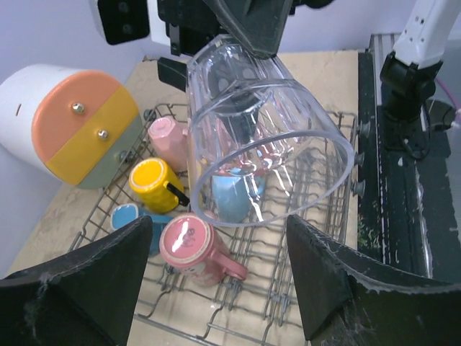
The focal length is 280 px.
the yellow cup at 154,182 left-right relation to gripper: left
sideways offset of the pink cup at 192,246 from fingertips (cm; use signs: + is right): -5.1
